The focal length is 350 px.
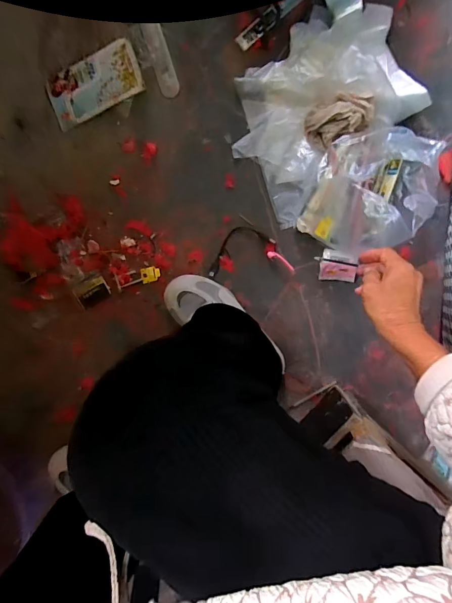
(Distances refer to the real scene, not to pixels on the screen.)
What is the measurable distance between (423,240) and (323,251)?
17.0cm

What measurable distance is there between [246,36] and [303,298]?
0.47m

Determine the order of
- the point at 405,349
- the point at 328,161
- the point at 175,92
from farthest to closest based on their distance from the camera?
the point at 175,92 → the point at 328,161 → the point at 405,349

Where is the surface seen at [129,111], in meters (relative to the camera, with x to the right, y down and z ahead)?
(-0.178, -0.351, 0.654)

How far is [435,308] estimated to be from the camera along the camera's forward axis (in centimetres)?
59.7

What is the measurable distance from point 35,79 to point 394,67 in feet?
2.14

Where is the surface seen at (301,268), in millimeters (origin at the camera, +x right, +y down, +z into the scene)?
(133, -59, 628)

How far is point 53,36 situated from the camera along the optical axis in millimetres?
675

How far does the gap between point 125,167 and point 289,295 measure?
1.256 ft

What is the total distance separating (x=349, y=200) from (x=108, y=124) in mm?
459

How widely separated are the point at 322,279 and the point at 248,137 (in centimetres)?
28.2

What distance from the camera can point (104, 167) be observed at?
0.66 meters

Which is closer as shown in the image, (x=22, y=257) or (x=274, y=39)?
(x=274, y=39)

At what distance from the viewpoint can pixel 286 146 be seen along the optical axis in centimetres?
61.9

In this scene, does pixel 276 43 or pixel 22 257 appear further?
pixel 22 257

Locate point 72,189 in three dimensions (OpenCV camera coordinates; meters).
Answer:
(-0.291, -0.211, 0.669)

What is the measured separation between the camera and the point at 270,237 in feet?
2.09

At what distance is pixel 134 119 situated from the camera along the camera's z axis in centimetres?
65.3

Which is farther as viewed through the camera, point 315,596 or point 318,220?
point 318,220

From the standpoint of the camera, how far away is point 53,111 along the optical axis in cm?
67.4

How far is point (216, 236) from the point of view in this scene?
644 mm

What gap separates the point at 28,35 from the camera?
67.3 centimetres

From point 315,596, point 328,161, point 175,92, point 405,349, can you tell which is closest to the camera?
point 315,596
